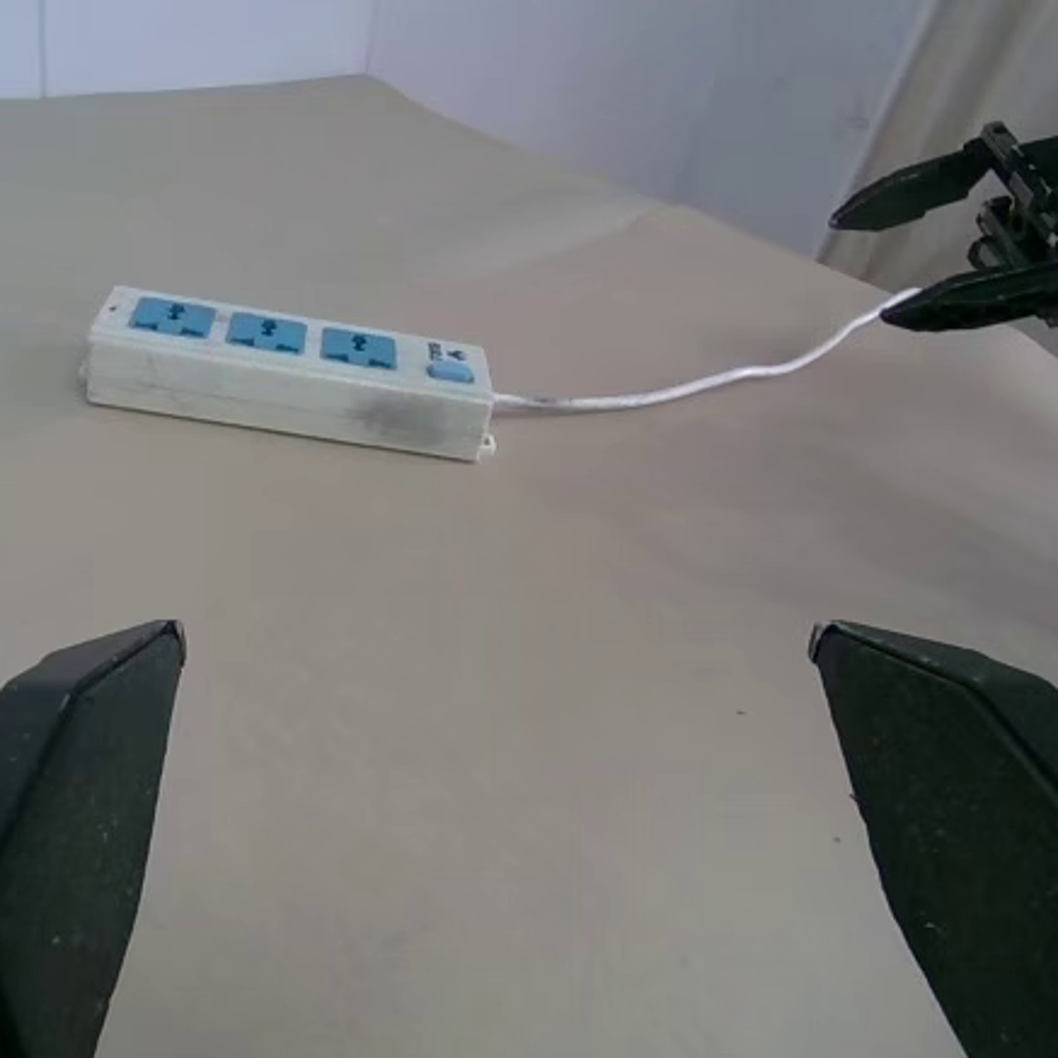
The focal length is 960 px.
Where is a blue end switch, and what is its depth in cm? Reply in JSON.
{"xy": [359, 349], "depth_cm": 41.5}
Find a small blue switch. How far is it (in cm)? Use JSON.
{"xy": [165, 315], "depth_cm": 40.1}
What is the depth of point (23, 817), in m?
0.07
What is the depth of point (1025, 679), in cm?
7.8
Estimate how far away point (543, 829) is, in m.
0.27
